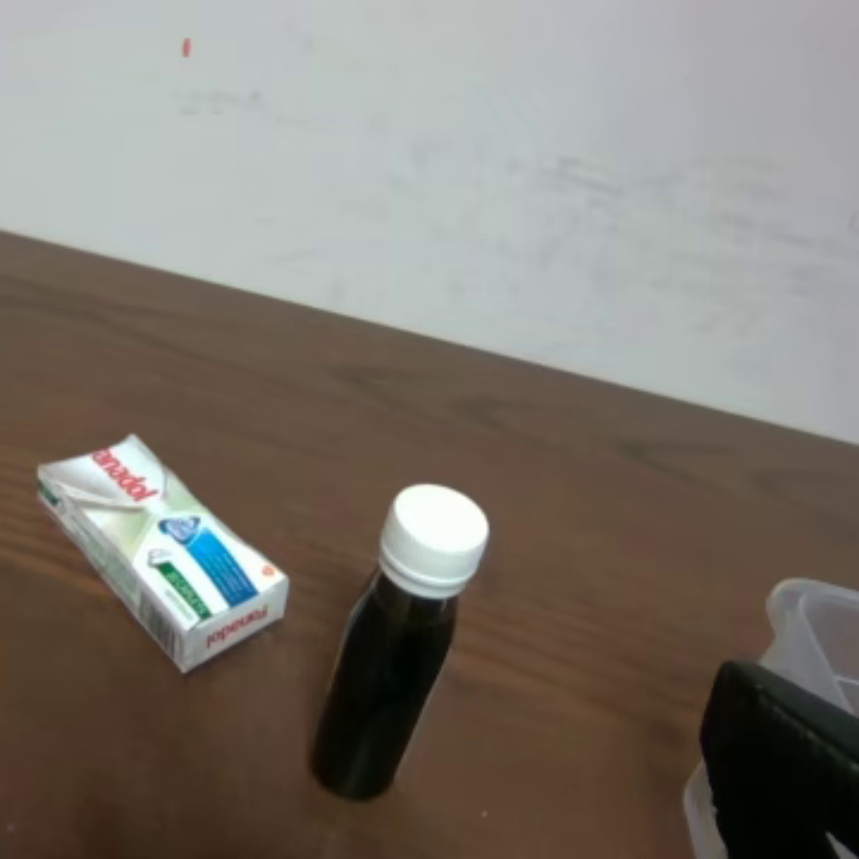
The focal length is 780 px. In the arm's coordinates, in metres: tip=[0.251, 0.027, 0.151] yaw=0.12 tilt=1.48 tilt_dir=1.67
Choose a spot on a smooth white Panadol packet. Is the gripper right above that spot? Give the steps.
Smooth white Panadol packet: at (199, 585)
Where the gripper would land: below the image
Error right in the image: about -0.016 m
Error up in the image: about 0.157 m
Image right, in the arm's axes = (cos(yaw), sin(yaw)) = (cos(0.12), sin(0.12)) = (0.993, 0.120)
Image up, in the arm's axes = (-sin(yaw), cos(yaw)) = (-0.120, 0.993)
Move = error right * image right + error up * image up = -0.016 * (0.993, 0.120) + 0.157 * (-0.120, 0.993) = (-0.035, 0.154) m
New position = tip + move = (0.251, 0.027) + (-0.035, 0.154) = (0.216, 0.181) m
Length of the move = sqrt((-0.035)^2 + 0.154^2) = 0.158 m
Lined up (within 0.02 m)? 0.158 >= 0.02, so no
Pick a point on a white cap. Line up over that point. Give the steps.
White cap: at (437, 523)
Where the gripper would land: below the image
Error right in the image: about 0.047 m
Error up in the image: about 0.112 m
Image right, in the arm's axes = (cos(yaw), sin(yaw)) = (cos(0.12), sin(0.12)) = (0.993, 0.120)
Image up, in the arm's axes = (-sin(yaw), cos(yaw)) = (-0.120, 0.993)
Move = error right * image right + error up * image up = 0.047 * (0.993, 0.120) + 0.112 * (-0.120, 0.993) = (0.033, 0.117) m
New position = tip + move = (0.251, 0.027) + (0.033, 0.117) = (0.284, 0.144) m
Length of the move = sqrt(0.033^2 + 0.117^2) = 0.122 m
Lined up to begin with (within 0.02 m)? 0.122 >= 0.02, so no
